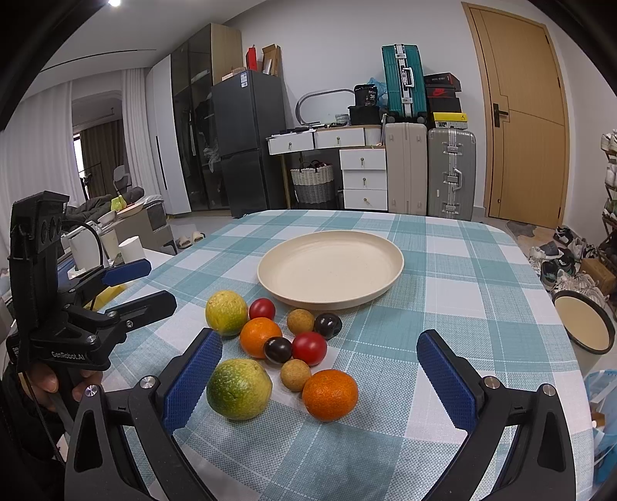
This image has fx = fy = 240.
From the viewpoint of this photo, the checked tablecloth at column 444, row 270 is 32 centimeters away.
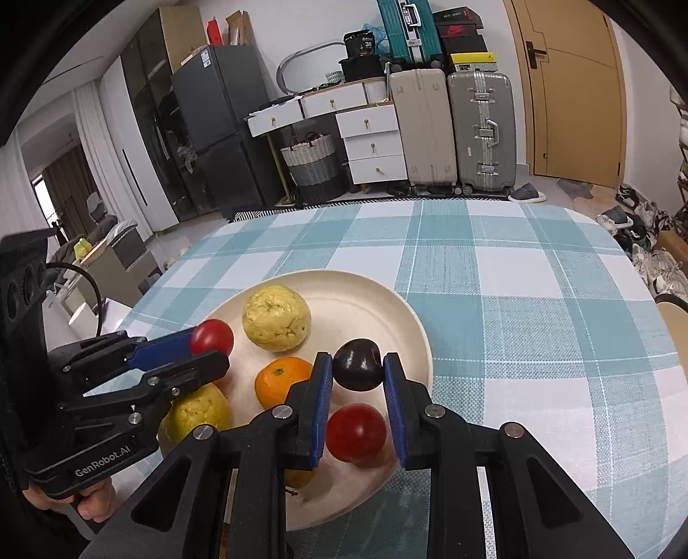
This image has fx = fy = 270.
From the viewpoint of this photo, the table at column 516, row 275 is 21 centimeters away.
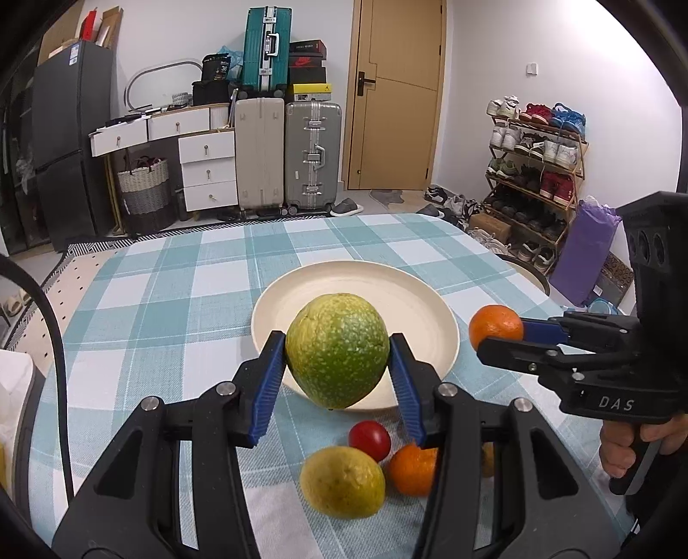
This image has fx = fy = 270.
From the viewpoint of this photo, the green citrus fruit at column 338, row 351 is 10 centimeters away.
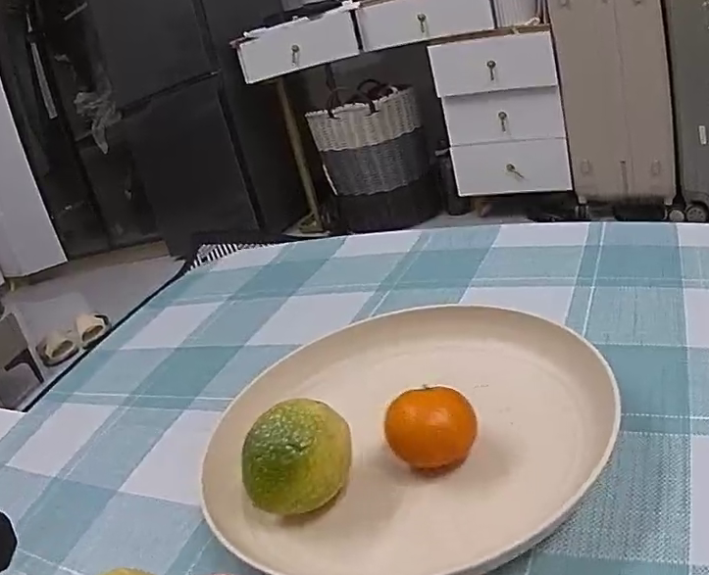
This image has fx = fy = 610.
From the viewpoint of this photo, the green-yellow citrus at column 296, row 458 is 24 centimeters away.
